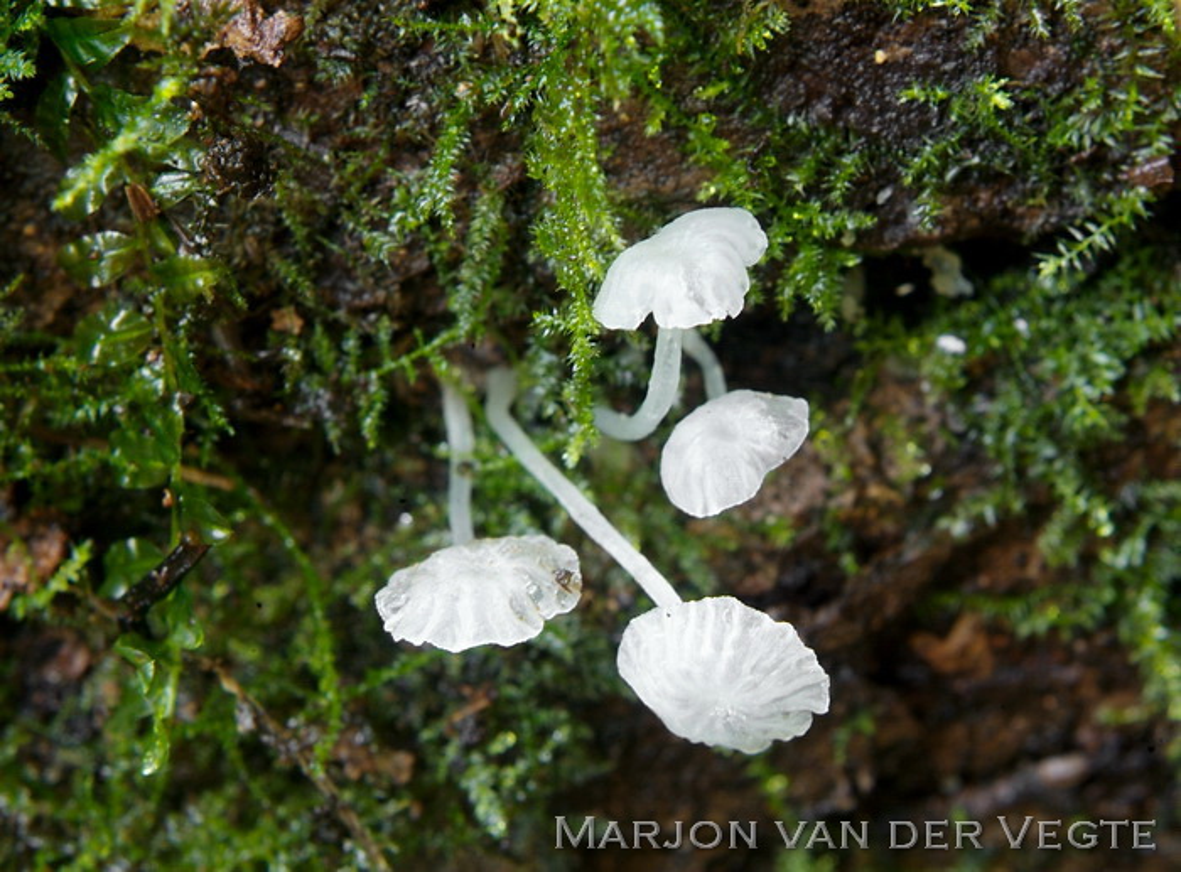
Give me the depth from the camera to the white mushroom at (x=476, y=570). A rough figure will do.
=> 6 centimeters.
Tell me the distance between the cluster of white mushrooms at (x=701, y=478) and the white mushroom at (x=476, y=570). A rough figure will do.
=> 1 centimeter.
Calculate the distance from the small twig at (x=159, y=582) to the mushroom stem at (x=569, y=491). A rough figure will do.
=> 2 centimeters.
